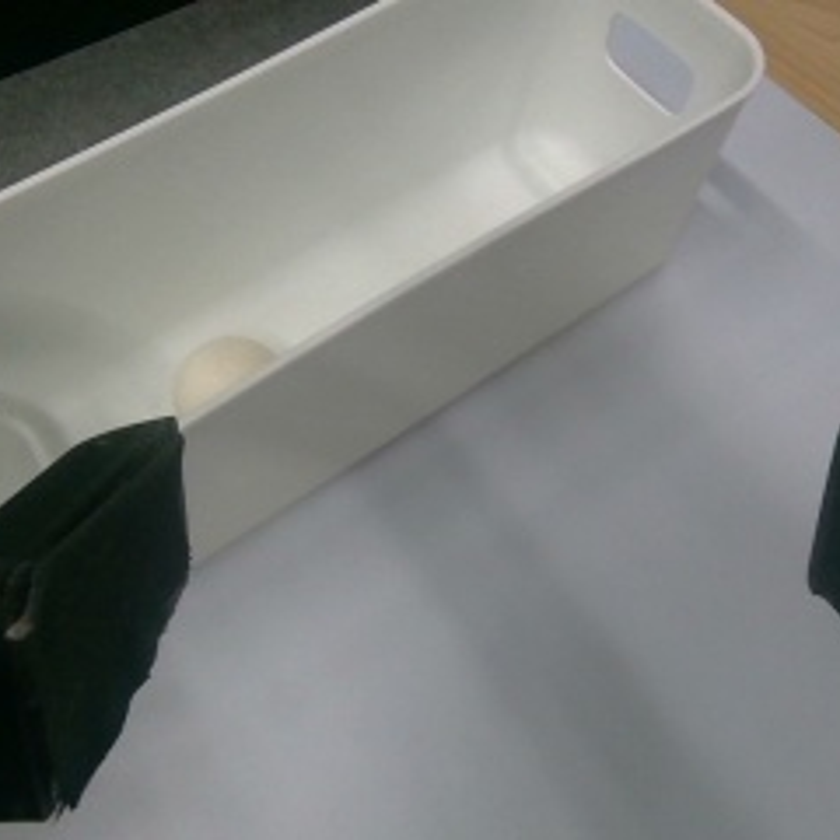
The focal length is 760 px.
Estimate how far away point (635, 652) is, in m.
0.244
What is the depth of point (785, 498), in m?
0.262
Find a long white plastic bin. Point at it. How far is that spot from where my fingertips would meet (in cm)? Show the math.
Where the fingertips would meet: pixel (482, 463), depth ≈ 11.2 cm
Long white plastic bin: pixel (404, 197), depth ≈ 31.6 cm
Forward = object depth − fingertip depth = 31.6 − 11.2 = 20.4 cm
Right of the fingertips ≈ -1.6 cm
Down from the fingertips ≈ -9.8 cm
Distance = √(forward² + right² + down²) = √(20.4² + (-1.6)² + (-9.8)²) = 22.7 cm
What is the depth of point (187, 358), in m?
0.289
